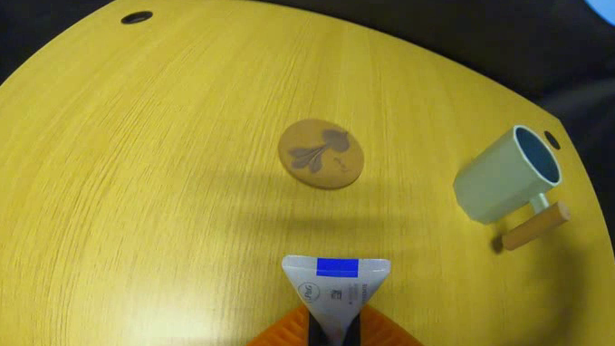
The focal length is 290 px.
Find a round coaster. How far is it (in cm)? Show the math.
Location: (322, 156)
Edges: (279, 140), (362, 168)
Size in the image = √((362 − 279)² + (168 − 140)²) = 88 px
Actual size ≈ 8.9 cm
Depth = focal length × actual size / size in the image = 290 × 8.9 / 88 = 29.3 cm
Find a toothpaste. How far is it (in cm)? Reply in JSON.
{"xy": [334, 283], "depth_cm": 11.0}
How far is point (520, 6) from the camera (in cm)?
36.6
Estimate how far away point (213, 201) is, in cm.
21.5
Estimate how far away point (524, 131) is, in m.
0.255
